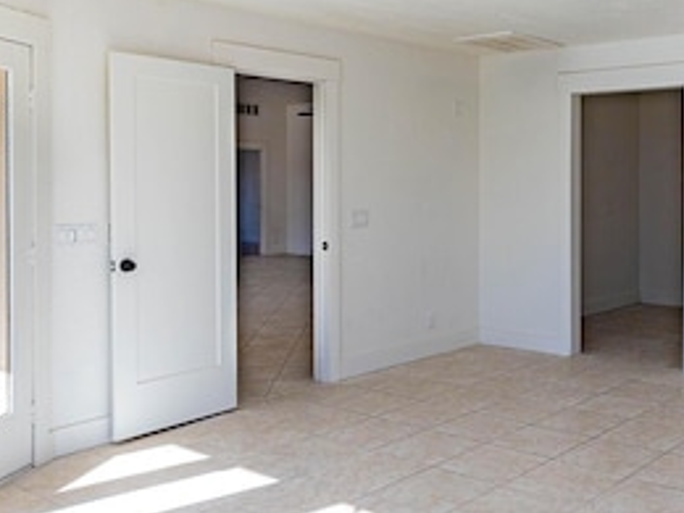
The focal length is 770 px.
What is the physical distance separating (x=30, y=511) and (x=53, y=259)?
133 cm

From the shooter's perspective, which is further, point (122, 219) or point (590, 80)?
point (590, 80)

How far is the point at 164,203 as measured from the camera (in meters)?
4.96

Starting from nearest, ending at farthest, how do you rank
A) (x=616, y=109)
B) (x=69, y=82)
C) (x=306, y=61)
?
(x=69, y=82), (x=306, y=61), (x=616, y=109)

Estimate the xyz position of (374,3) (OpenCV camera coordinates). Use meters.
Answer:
(0.23, -1.63, 4.98)

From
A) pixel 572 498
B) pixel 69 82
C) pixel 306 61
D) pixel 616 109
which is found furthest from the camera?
pixel 616 109

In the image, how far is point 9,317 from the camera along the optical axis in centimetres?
442

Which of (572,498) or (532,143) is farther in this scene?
(532,143)

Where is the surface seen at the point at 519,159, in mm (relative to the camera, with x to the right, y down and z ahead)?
(1572, -857, 6613)

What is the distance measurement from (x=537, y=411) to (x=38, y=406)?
2.83 metres

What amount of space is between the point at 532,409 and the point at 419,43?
3096mm

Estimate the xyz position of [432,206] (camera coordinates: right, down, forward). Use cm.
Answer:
(80, -43, 660)

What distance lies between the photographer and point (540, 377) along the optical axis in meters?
5.74

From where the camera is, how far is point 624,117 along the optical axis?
864 cm

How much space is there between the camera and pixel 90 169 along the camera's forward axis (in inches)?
186

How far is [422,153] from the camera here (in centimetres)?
648

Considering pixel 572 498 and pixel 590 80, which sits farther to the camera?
pixel 590 80

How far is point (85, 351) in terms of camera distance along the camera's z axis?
4.81m

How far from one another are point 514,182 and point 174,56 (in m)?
3.04

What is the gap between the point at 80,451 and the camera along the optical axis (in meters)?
4.79

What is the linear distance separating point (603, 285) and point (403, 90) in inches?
145

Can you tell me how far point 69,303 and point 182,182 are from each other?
92 cm

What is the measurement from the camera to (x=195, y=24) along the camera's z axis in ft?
16.9
